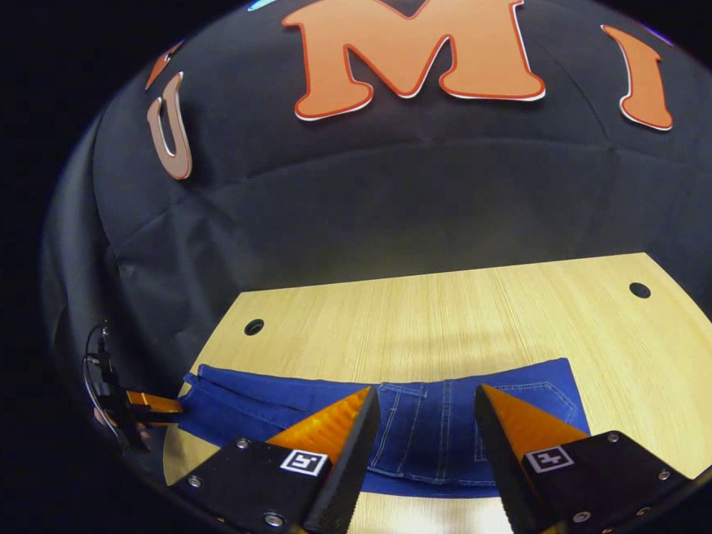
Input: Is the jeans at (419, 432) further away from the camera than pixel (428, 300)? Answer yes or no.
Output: no
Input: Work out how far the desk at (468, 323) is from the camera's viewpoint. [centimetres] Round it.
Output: 41
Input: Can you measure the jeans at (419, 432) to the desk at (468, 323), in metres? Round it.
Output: 0.24
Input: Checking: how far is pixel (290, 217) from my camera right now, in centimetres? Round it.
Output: 49
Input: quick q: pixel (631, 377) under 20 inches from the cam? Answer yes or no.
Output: yes
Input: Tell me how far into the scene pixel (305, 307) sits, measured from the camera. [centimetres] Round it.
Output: 58
